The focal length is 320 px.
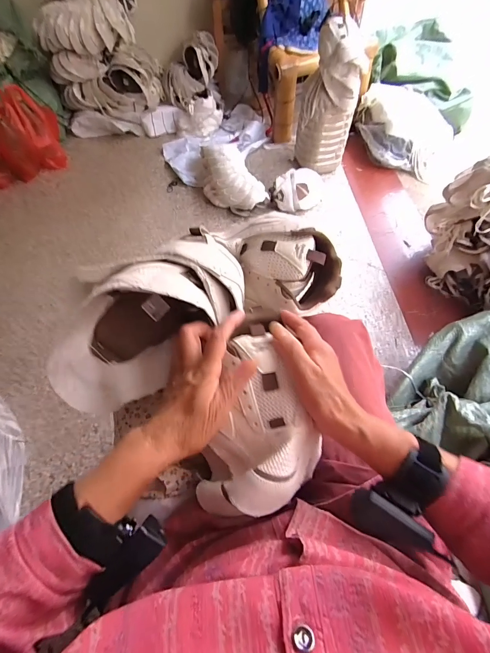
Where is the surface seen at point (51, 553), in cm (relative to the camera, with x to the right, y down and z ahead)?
(-14.6, 17.1, 24.5)

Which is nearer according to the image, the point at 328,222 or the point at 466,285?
the point at 466,285

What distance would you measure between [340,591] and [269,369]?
182 millimetres

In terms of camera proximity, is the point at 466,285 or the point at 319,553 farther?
the point at 466,285

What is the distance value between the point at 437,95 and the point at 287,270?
5.619 ft

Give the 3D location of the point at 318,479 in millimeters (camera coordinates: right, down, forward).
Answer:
(87, 180, 384)

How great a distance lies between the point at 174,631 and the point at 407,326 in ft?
3.231

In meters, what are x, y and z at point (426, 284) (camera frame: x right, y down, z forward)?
(0.605, -0.142, 1.084)

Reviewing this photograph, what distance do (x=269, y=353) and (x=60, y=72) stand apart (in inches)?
72.75

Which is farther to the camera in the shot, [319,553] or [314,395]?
[314,395]

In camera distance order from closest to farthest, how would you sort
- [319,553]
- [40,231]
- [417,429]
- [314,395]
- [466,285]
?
[319,553], [314,395], [417,429], [466,285], [40,231]

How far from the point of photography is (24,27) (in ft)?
4.373

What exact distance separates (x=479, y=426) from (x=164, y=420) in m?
0.603

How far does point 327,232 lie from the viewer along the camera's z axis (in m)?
1.207

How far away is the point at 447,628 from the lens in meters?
0.180

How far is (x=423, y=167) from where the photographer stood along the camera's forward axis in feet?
4.561

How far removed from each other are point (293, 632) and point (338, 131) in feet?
4.774

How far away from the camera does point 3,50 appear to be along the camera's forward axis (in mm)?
1326

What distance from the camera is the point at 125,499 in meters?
0.278

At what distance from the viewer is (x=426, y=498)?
11.39 inches

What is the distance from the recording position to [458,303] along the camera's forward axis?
40.96 inches

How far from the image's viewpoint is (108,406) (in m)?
0.398

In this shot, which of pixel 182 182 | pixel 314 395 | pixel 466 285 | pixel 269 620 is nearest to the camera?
pixel 269 620
